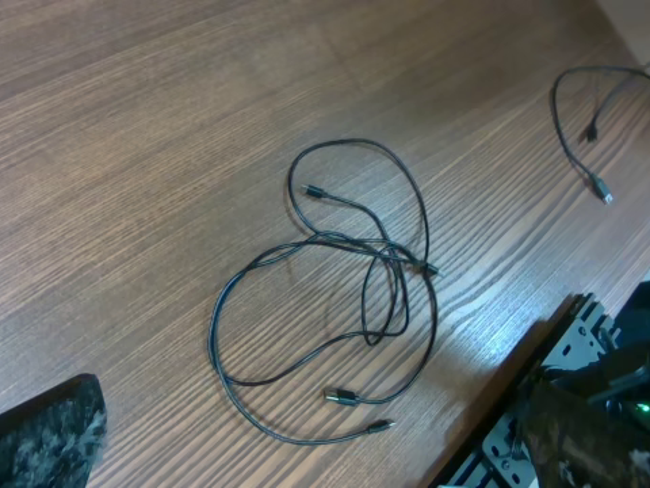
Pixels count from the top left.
measured fingertip distance to the small plug at (339, 395) = 32.9 centimetres
